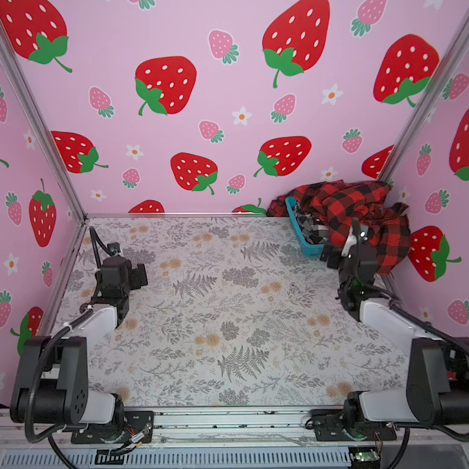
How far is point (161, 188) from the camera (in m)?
1.175
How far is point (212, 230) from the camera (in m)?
1.186
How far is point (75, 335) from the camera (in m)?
0.490
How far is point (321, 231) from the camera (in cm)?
104.6
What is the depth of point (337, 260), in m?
0.811
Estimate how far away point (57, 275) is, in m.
1.097
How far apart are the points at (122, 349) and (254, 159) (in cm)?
77.8
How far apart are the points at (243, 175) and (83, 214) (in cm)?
68.3
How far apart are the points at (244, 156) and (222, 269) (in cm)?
41.2
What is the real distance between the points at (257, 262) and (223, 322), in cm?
27.0
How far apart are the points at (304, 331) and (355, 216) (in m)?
0.430
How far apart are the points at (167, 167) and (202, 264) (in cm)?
38.0
